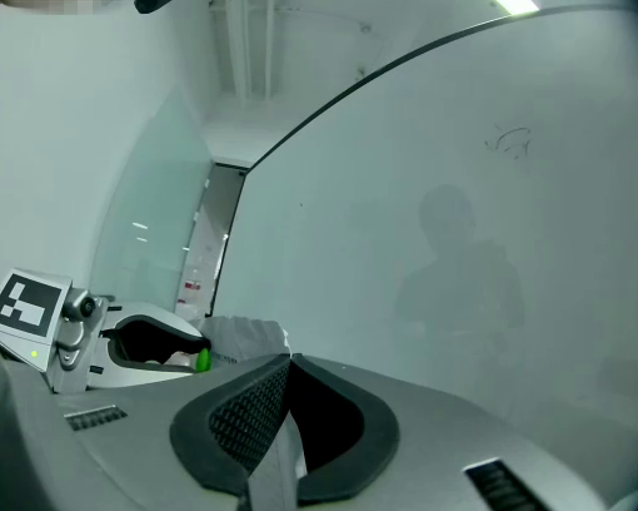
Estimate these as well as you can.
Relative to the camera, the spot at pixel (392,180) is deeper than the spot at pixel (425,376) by 79 millimetres.
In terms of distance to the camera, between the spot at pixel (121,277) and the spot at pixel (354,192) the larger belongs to the spot at pixel (121,277).
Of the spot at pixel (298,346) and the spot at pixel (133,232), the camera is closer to the spot at pixel (298,346).
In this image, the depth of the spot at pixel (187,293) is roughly 1673 millimetres.
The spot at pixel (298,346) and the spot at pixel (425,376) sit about 171 millimetres from each other.
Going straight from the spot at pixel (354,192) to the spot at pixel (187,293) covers 2066 millimetres.
